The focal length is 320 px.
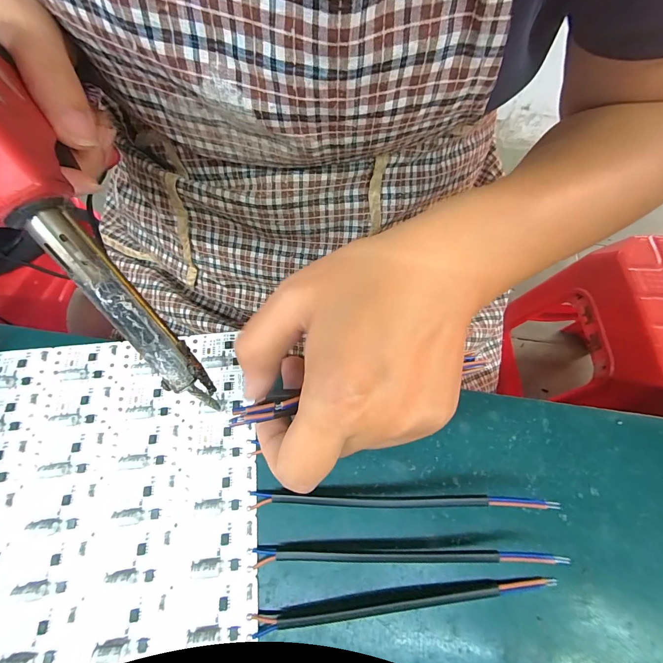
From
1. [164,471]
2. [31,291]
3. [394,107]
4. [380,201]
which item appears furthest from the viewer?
[31,291]

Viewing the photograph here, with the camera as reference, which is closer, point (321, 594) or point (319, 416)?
point (319, 416)

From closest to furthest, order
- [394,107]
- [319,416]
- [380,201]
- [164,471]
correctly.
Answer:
[319,416], [394,107], [164,471], [380,201]

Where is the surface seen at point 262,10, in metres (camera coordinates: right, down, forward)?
(-0.025, -0.118, 0.119)

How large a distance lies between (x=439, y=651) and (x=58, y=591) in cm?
17.6

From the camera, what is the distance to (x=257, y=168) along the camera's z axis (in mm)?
208

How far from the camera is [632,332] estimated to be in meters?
0.498

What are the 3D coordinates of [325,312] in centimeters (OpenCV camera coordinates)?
(-0.3, -0.8, 12.7)

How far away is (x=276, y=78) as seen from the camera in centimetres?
13.5

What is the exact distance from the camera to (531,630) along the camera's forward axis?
14.9 centimetres

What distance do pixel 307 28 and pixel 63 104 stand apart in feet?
0.372

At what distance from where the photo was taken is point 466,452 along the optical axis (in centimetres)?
17.8

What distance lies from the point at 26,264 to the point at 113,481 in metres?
0.510

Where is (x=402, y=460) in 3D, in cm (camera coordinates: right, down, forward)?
(3.8, 7.0, 17.5)

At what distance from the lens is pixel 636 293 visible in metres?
0.497

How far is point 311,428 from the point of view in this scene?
4.70 inches

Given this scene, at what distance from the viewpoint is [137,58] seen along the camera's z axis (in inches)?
5.69

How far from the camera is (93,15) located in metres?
0.134

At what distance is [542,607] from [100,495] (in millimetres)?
223

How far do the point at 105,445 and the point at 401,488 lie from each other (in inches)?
6.31

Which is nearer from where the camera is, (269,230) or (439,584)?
(439,584)

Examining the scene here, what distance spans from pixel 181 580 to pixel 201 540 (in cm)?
1.8

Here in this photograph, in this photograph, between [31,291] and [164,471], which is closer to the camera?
[164,471]
